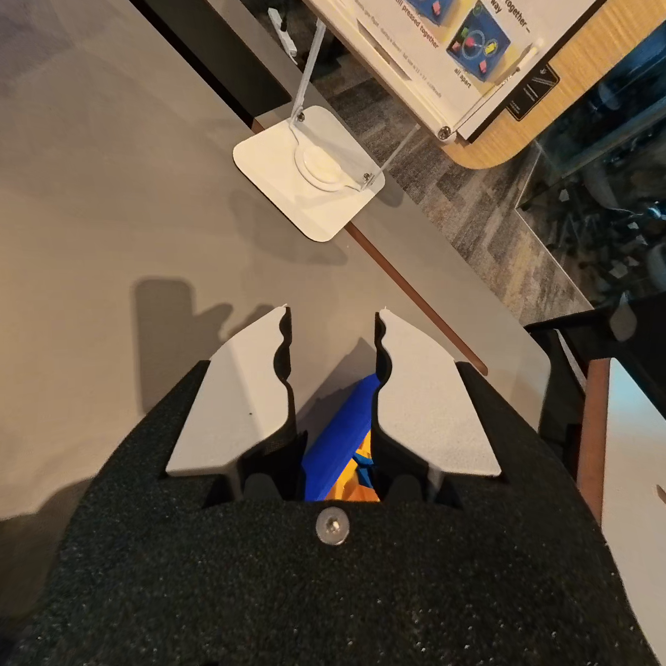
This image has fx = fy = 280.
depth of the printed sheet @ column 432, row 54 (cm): 26.6
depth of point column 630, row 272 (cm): 248.0
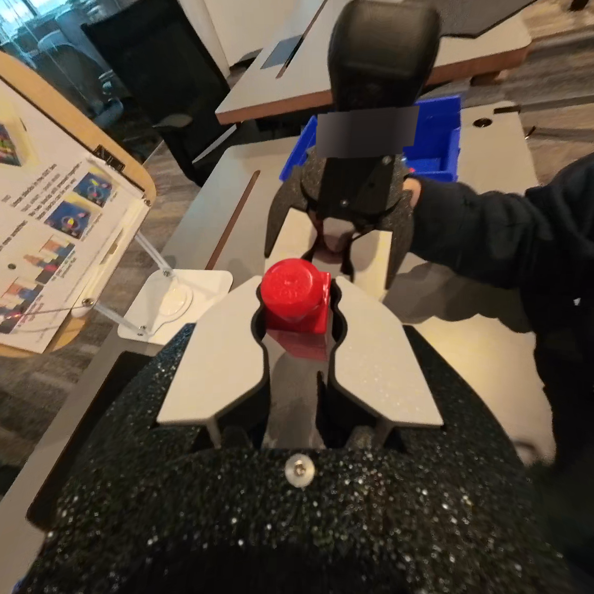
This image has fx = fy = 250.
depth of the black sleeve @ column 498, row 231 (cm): 26.9
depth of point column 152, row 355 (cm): 45.6
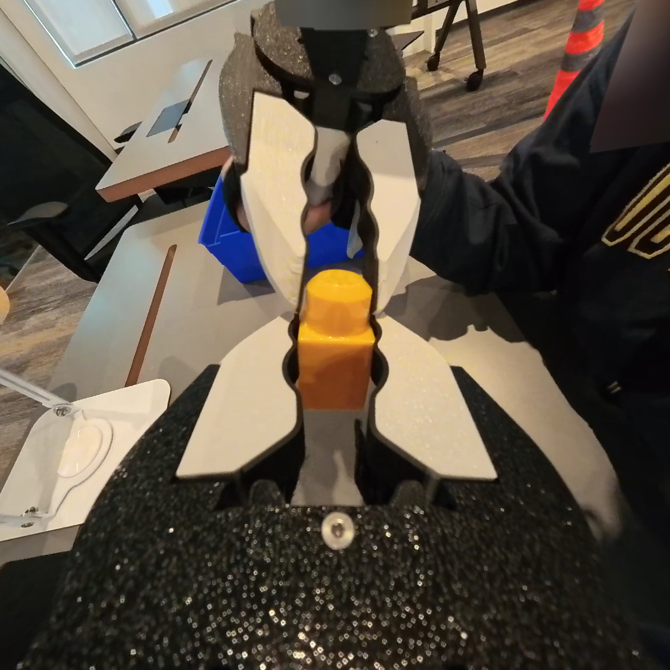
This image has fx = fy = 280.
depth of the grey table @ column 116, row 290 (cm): 57.5
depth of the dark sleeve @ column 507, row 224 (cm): 27.3
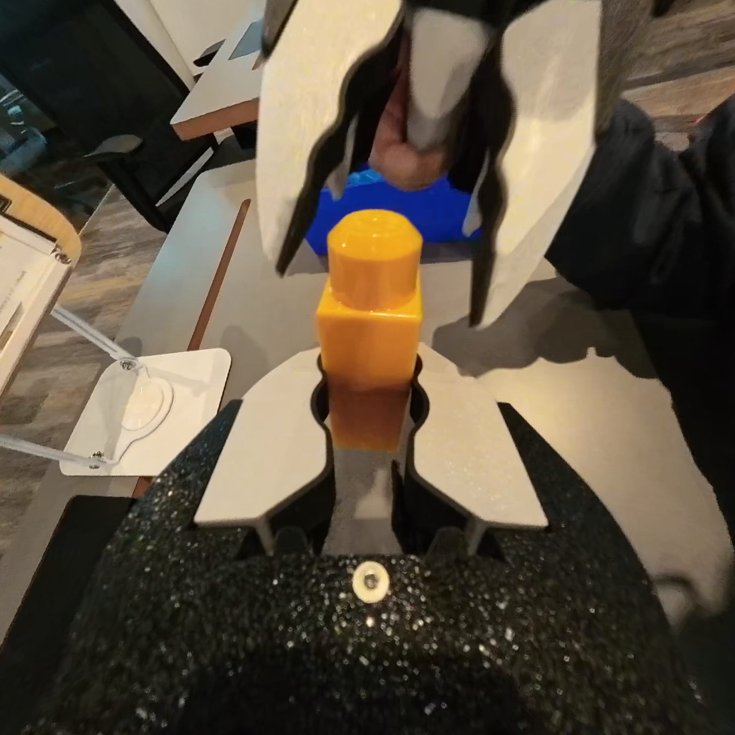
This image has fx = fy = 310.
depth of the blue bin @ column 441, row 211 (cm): 37.2
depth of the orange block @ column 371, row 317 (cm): 8.9
